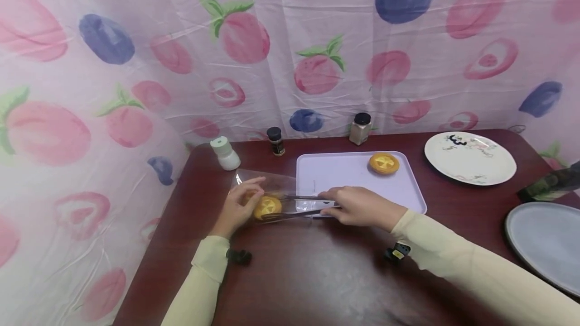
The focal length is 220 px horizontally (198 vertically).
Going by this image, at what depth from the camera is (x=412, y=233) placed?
32.5cm

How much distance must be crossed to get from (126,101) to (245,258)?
0.455 metres

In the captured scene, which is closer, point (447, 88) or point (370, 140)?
point (447, 88)

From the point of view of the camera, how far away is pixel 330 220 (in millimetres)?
517

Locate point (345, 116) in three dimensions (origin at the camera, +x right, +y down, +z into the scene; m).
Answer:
(0.174, -0.146, 0.624)

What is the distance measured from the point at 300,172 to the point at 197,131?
370 mm

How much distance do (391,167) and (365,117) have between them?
16.5 cm

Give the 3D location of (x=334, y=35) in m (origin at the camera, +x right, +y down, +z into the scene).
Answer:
(0.100, -0.282, 0.433)

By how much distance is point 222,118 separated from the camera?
0.640m

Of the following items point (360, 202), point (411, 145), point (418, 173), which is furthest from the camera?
point (411, 145)

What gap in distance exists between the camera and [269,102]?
0.586m

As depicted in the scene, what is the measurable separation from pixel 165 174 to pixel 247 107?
31.2 cm

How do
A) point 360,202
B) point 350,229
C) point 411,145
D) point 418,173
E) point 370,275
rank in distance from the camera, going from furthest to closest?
point 411,145, point 418,173, point 350,229, point 370,275, point 360,202

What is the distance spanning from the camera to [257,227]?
1.706 ft

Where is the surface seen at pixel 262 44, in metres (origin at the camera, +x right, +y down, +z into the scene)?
(-0.048, -0.279, 0.461)

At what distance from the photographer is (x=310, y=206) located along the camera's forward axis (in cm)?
53.3

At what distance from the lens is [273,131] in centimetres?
59.2

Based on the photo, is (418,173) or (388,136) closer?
(418,173)

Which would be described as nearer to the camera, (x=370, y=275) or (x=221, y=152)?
(x=370, y=275)

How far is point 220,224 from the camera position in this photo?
18.52 inches

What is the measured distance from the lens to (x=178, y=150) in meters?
0.680

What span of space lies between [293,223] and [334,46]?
1.467 feet

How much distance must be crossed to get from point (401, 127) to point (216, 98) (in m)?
0.546
